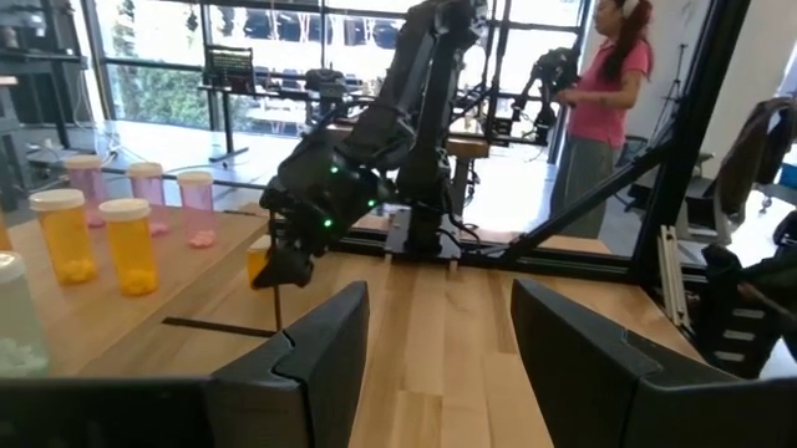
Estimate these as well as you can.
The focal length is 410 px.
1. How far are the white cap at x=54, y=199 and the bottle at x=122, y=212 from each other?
Approx. 5.2 centimeters.
